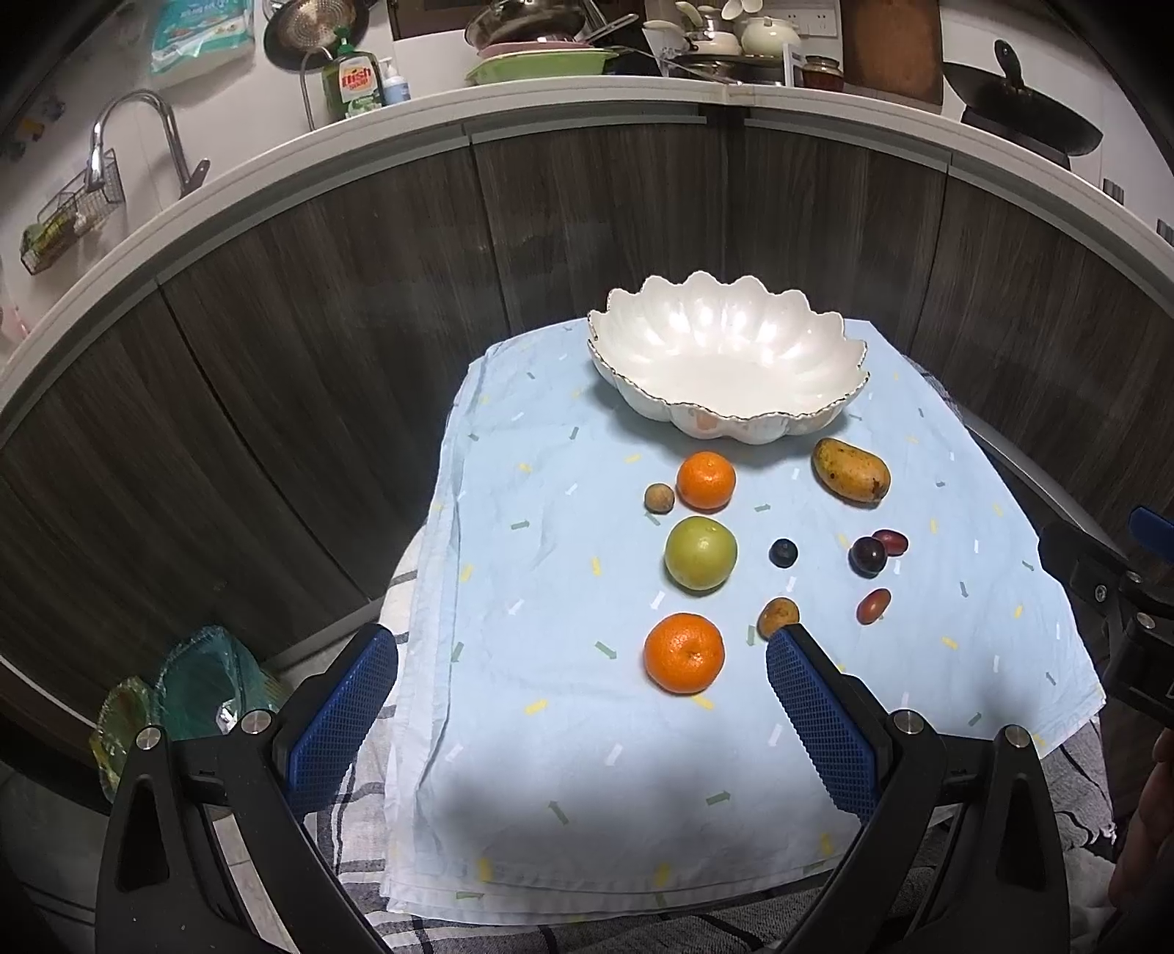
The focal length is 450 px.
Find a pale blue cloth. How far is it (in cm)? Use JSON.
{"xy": [560, 773], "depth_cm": 22.0}
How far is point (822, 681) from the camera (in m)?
0.08
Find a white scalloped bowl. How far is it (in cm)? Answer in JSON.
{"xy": [743, 362], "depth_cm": 45.9}
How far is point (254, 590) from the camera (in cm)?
57.5
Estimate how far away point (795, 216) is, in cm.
54.1
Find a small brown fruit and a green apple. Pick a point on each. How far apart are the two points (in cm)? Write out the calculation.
Small brown fruit: at (780, 610), depth ≈ 25.3 cm
Green apple: at (698, 548), depth ≈ 27.1 cm
Gap across the image ≈ 6.3 cm
Depth gap = 27.1 − 25.3 = 1.8 cm
Total distance = √(gap across the image² + depth gap²) = √(6.3² + 1.8²) = 6.6 cm
